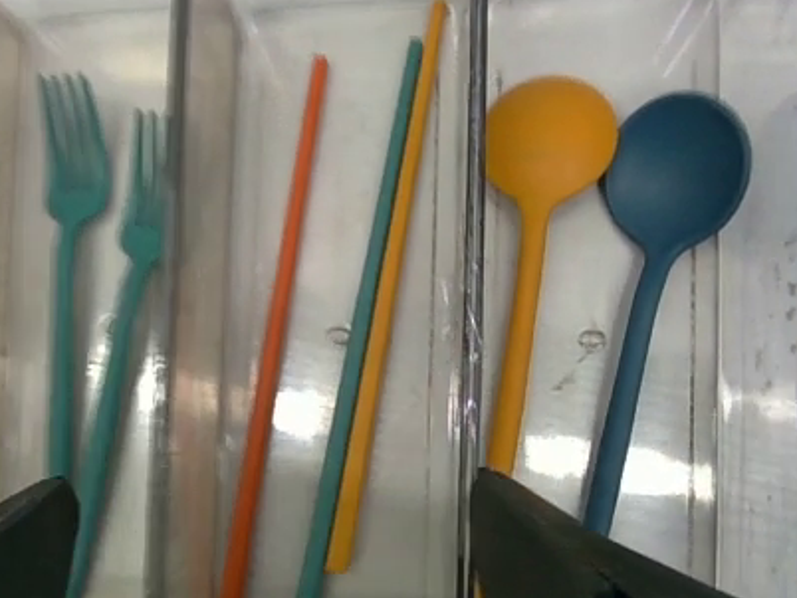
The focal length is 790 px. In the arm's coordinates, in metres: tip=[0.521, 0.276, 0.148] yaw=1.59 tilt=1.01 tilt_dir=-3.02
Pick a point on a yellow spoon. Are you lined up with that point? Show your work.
Yellow spoon: pixel (536, 206)
Spot straight below the gripper: (338, 490)
Offset right in the image ≈ 0.064 m
Offset up in the image ≈ 0.085 m
Image right, in the arm's axes = (cos(yaw), sin(yaw)) = (cos(1.59), sin(1.59)) = (-0.019, 1.000)
Image up, in the arm's axes = (-sin(yaw), cos(yaw)) = (-1.000, -0.019)
Move = offset right × image right + offset up × image up = 0.064 × (-0.019, 1.000) + 0.085 × (-1.000, -0.019) = (-0.086, 0.062) m
New position = tip + move = (0.521, 0.276) + (-0.086, 0.062) = (0.435, 0.338) m
Distance to move = √((-0.086)² + 0.062²) = 0.106 m
Lined up (within 0.02 m)? 0.106 ≥ 0.02, so no
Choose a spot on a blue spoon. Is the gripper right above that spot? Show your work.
Blue spoon: pixel (663, 224)
Spot straight below the gripper: (338, 490)
Offset right in the image ≈ 0.099 m
Offset up in the image ≈ 0.076 m
Image right, in the arm's axes = (cos(yaw), sin(yaw)) = (cos(1.59), sin(1.59)) = (-0.019, 1.000)
Image up, in the arm's axes = (-sin(yaw), cos(yaw)) = (-1.000, -0.019)
Move = offset right × image right + offset up × image up = 0.099 × (-0.019, 1.000) + 0.076 × (-1.000, -0.019) = (-0.078, 0.098) m
New position = tip + move = (0.521, 0.276) + (-0.078, 0.098) = (0.443, 0.374) m
Distance to move = √((-0.078)² + 0.098²) = 0.125 m
Lined up (within 0.02 m)? 0.125 ≥ 0.02, so no
